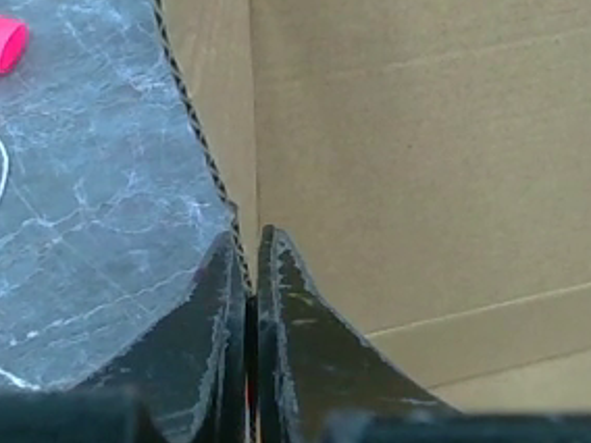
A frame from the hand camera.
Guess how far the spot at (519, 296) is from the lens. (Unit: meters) 0.260
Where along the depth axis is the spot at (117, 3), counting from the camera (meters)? 0.370
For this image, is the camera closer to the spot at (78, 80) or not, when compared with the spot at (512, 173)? no
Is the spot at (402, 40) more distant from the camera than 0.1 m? yes
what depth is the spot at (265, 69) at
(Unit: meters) 0.164
